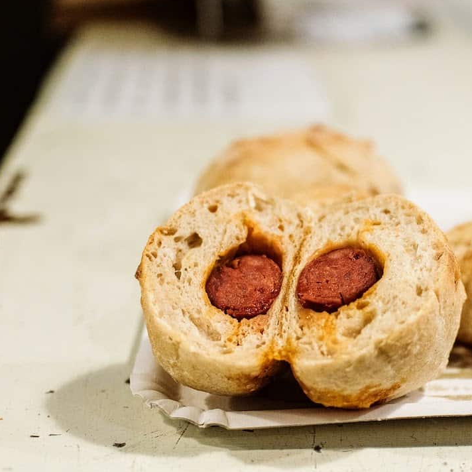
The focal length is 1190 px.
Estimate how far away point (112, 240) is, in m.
0.586
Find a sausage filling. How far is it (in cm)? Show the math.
Location: (337, 278)
Endpoints: (297, 297), (374, 261)
Span in the image = sqrt((374 - 297)^2 + (297 - 261)^2) = 85 px
Physical span ≈ 3.0 cm
Distance = focal length * physical span / span in the image = 1190 * 3.0 / 85 = 42.0 cm
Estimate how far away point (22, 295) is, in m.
0.514
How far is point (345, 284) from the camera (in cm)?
41.5
